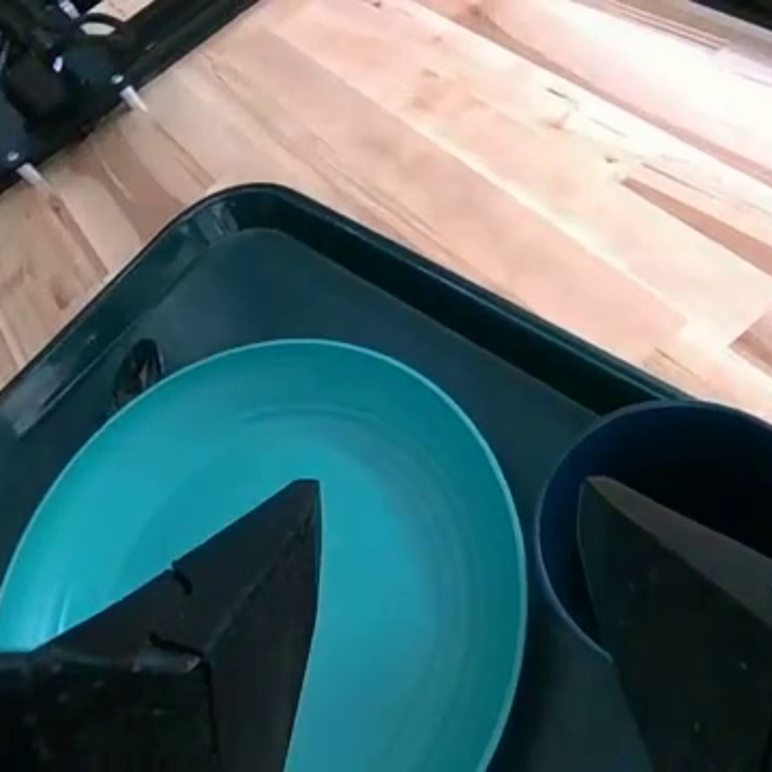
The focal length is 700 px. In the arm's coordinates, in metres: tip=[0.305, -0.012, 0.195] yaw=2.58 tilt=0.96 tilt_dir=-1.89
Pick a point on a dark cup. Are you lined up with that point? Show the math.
Dark cup: at (695, 453)
Spot straight below the gripper: (592, 693)
Offset right in the picture ≈ 0.049 m
Offset up in the picture ≈ 0.054 m
Picture right, in the arm's axes = (cos(yaw), sin(yaw)) = (cos(2.58), sin(2.58)) = (-0.846, 0.533)
Picture up, in the arm's axes = (-sin(yaw), cos(yaw)) = (-0.533, -0.846)
Move = offset right * picture right + offset up * picture up = 0.049 * (-0.846, 0.533) + 0.054 * (-0.533, -0.846) = (-0.070, -0.020) m
Goal = tip + move = (0.305, -0.012) + (-0.070, -0.020) = (0.235, -0.032) m
Distance to move = sqrt((-0.070)^2 + (-0.020)^2) = 0.073 m
Lined up (within 0.02 m)? 0.073 >= 0.02, so no
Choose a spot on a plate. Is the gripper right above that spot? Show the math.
Plate: at (286, 410)
Spot straight below the gripper: (592, 693)
Offset right in the picture ≈ -0.132 m
Offset up in the picture ≈ 0.139 m
Picture right, in the arm's axes = (cos(yaw), sin(yaw)) = (cos(2.58), sin(2.58)) = (-0.846, 0.533)
Picture up, in the arm's axes = (-sin(yaw), cos(yaw)) = (-0.533, -0.846)
Move = offset right * picture right + offset up * picture up = -0.132 * (-0.846, 0.533) + 0.139 * (-0.533, -0.846) = (0.038, -0.188) m
Goal = tip + move = (0.305, -0.012) + (0.038, -0.188) = (0.343, -0.200) m
Distance to move = sqrt(0.038^2 + (-0.188)^2) = 0.192 m
Lined up (within 0.02 m)? 0.192 >= 0.02, so no
